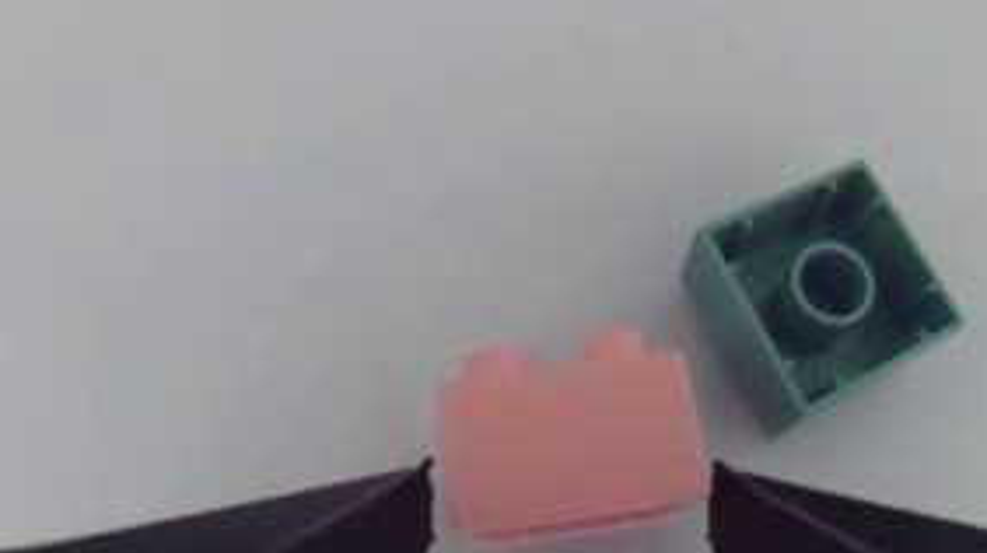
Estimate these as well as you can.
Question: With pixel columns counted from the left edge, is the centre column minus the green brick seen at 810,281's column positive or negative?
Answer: Negative.

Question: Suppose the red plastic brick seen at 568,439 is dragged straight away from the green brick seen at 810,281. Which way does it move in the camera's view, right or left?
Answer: Left.

